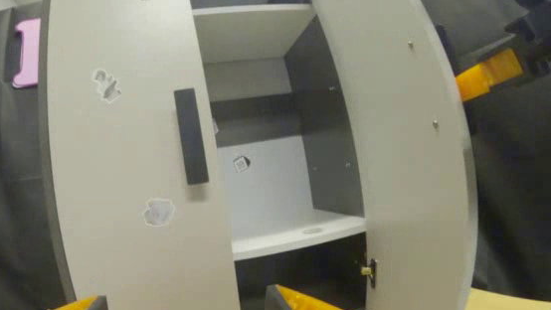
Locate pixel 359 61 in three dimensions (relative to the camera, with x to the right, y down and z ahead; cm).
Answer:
(15.6, -18.0, 52.8)

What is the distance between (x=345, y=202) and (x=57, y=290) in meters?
0.993

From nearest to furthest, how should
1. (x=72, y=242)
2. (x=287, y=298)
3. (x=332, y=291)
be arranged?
(x=287, y=298), (x=72, y=242), (x=332, y=291)

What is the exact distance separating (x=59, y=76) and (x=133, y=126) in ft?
0.546

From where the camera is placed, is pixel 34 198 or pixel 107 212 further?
pixel 34 198

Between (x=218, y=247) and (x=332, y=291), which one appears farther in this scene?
(x=332, y=291)

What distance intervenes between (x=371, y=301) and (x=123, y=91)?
665mm

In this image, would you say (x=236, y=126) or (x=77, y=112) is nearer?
(x=77, y=112)

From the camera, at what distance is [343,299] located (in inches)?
26.77

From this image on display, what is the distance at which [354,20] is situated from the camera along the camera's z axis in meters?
0.496

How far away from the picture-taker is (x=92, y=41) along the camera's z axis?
43.1 cm

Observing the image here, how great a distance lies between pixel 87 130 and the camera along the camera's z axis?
41.6 centimetres

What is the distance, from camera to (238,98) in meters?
0.801

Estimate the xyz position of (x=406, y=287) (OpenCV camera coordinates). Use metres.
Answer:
(0.247, 0.257, 0.485)

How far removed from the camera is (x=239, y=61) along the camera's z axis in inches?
31.90

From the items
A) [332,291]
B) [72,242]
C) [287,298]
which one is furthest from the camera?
[332,291]

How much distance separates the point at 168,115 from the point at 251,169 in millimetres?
377

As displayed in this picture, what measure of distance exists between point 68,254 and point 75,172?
151 millimetres

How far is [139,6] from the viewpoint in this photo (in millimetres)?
461

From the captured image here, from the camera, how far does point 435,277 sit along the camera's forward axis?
416mm

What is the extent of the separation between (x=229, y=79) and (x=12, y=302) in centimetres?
114.6

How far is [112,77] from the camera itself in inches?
17.14

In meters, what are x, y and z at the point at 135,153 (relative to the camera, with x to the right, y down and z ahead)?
(-0.204, -0.001, 0.435)
